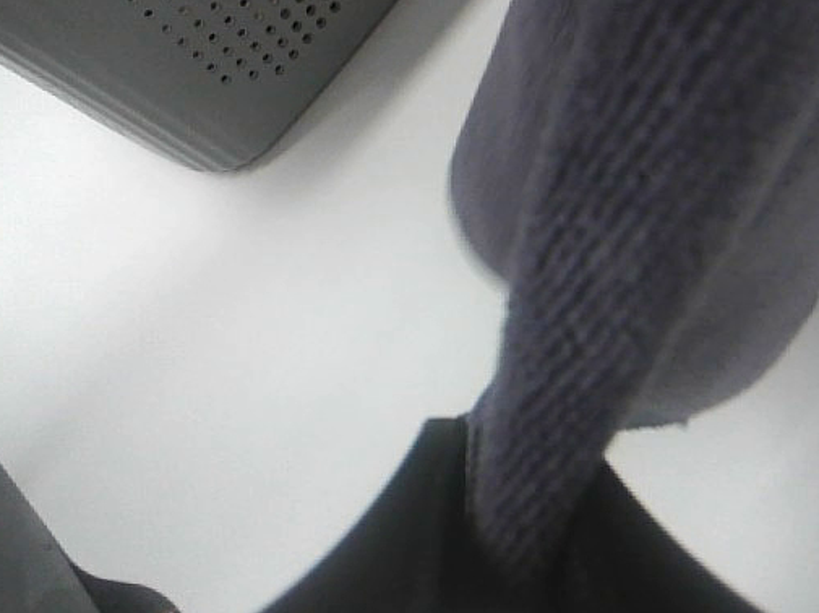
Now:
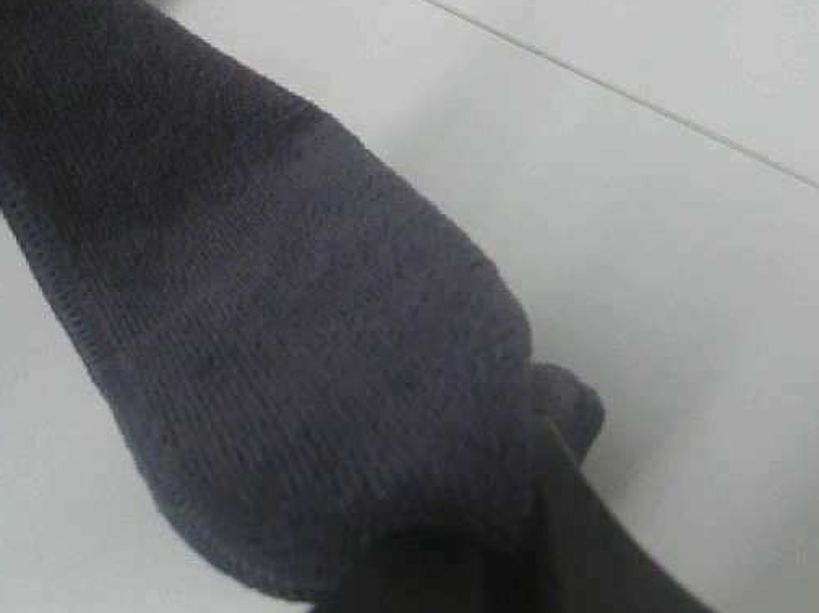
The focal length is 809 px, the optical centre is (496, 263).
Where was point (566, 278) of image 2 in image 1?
out of view
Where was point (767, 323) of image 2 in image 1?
out of view
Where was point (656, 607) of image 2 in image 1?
on the gripper
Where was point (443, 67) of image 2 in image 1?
out of view
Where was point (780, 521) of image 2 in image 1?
out of view
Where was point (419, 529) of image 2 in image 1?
on the gripper
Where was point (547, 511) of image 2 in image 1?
on the gripper
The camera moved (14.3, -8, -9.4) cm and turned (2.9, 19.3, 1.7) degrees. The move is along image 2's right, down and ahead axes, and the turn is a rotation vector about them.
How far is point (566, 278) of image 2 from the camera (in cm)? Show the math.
In image 1: out of view, so can't triangulate
Depth by eye ≈ 48.1 cm
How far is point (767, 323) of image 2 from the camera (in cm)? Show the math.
In image 1: out of view, so can't triangulate
Depth by eye ≈ 46.9 cm
